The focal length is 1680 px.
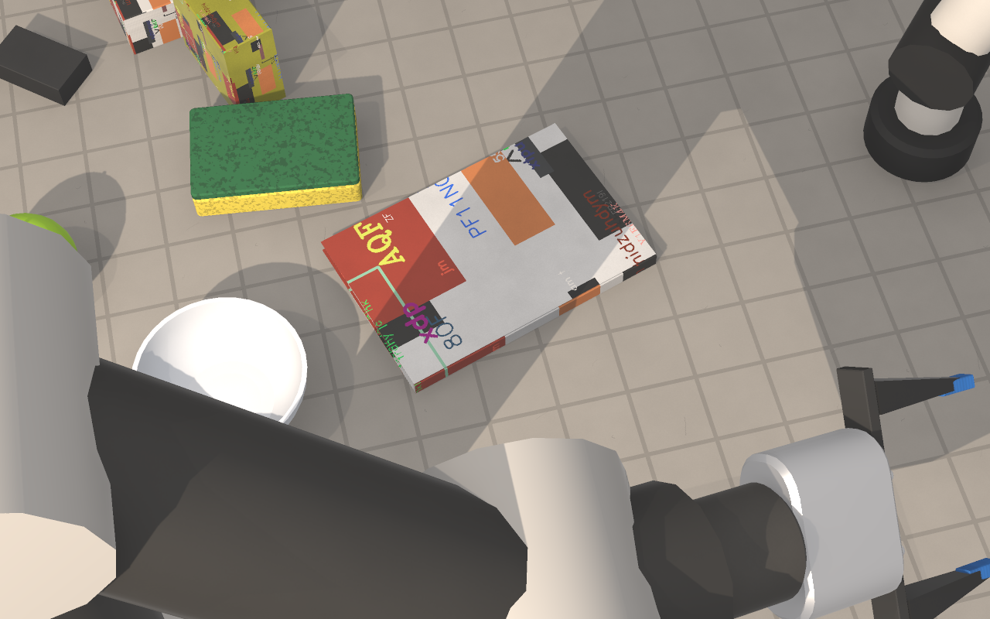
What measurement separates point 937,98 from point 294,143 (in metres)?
0.407

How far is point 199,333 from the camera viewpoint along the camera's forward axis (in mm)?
1029

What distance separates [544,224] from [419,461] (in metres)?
0.179

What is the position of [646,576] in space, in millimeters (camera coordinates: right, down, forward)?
(59, 104, 652)

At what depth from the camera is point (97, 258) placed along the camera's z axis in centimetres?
108.2

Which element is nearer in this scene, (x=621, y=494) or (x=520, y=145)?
(x=621, y=494)

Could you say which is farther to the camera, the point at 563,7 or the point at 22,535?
the point at 563,7

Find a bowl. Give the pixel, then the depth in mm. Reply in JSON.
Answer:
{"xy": [230, 355], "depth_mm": 1037}

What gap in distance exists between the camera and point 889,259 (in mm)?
1070

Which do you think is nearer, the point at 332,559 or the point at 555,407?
the point at 332,559

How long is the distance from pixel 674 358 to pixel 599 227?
101 mm

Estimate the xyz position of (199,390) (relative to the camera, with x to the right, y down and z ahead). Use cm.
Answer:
(-18.1, 5.0, 102.8)

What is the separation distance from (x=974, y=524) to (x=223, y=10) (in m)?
0.567

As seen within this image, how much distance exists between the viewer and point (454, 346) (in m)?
1.032

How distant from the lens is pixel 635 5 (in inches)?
46.34

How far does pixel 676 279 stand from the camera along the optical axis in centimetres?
106.5

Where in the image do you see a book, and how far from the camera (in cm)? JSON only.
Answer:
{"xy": [486, 256], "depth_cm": 106.4}

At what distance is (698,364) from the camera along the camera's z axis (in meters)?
1.035

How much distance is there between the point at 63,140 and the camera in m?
1.129
